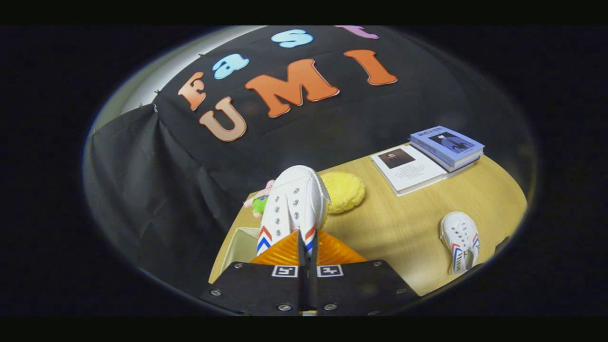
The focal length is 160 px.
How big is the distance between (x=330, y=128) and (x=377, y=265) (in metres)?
0.713

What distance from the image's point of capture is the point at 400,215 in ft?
1.139

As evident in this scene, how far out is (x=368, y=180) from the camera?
0.541 metres

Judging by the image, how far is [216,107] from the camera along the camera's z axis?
667 mm

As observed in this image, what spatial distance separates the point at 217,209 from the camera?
1029mm

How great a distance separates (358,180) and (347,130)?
1.242 feet

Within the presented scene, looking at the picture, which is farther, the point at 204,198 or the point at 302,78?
the point at 204,198

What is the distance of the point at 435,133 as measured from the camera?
1.412 ft

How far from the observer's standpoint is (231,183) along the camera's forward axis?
1.000 metres

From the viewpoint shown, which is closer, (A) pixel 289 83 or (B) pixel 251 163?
(A) pixel 289 83

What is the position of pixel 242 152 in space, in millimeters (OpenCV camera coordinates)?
(-384, -163, 838)

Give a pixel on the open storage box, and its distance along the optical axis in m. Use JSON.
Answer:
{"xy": [239, 244], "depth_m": 0.325}

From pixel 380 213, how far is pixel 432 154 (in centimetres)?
29.8

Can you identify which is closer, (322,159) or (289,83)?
(289,83)

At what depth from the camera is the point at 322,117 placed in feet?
2.206

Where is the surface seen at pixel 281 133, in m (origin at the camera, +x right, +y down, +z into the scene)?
(-0.132, -0.250, 0.745)

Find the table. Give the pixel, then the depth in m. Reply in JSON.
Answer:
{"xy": [399, 228], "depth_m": 0.318}

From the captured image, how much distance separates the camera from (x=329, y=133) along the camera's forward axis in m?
0.717

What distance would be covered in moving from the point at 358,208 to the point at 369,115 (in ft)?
1.629
